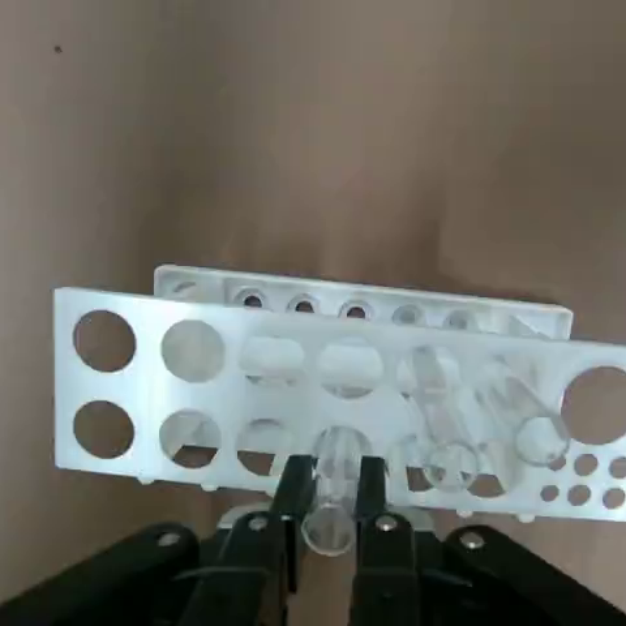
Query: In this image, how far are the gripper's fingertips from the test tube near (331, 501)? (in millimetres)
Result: approximately 25 millimetres
